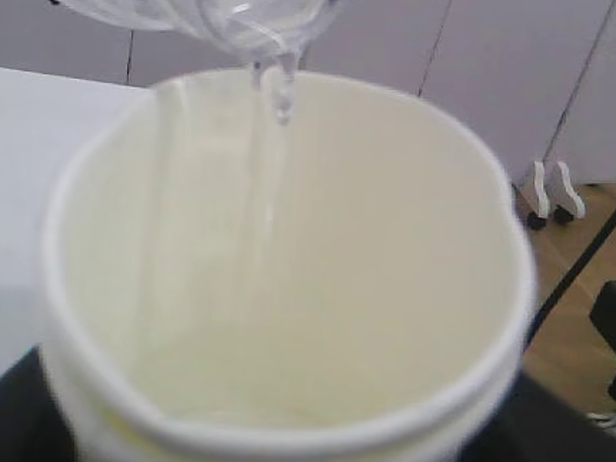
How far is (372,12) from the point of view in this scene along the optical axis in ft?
5.800

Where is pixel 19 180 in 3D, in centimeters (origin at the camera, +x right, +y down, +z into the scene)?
(-14.6, -2.5, 34.5)

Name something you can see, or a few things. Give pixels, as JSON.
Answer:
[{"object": "cup", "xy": [290, 326]}]

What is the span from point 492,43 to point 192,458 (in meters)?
2.057

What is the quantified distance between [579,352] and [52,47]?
4.621ft

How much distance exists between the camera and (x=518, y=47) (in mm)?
2030

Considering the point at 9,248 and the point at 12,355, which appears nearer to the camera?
the point at 12,355

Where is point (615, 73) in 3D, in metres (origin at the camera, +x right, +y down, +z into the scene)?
(0.942, -0.488, 2.238)

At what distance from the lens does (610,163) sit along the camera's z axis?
2509 millimetres

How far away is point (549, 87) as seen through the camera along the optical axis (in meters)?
2.176

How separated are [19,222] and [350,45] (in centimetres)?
158.3

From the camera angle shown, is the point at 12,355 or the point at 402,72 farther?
the point at 402,72

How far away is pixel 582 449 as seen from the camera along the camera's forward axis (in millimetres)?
81

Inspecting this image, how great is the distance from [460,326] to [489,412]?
0.78 inches

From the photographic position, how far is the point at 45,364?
95 mm

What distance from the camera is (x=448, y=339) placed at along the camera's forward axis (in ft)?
0.353

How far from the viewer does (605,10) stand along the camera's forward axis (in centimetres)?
206.2
